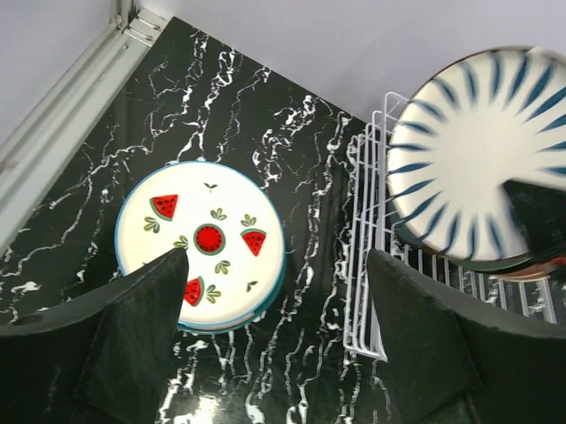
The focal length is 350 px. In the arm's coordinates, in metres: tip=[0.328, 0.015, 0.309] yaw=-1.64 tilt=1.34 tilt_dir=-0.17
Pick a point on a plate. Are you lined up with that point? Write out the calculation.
Plate: pixel (484, 125)
Where the gripper would land if lowered vertically: (180, 334)
Error right in the image ≈ 0.234 m
Error up in the image ≈ 0.184 m
Image right, in the arm's axes = (cos(yaw), sin(yaw)) = (cos(-1.64), sin(-1.64)) = (-0.069, -0.998)
Image up, in the arm's axes = (-sin(yaw), cos(yaw)) = (0.998, -0.069)
Move = error right · image right + error up · image up = 0.234 · (-0.069, -0.998) + 0.184 · (0.998, -0.069) = (0.167, -0.246) m
Target = tip + move = (0.328, 0.015) + (0.167, -0.246) = (0.495, -0.231) m
Distance to move = √(0.167² + (-0.246)²) = 0.297 m
Lined up (within 0.02 m)? 0.297 ≥ 0.02, so no
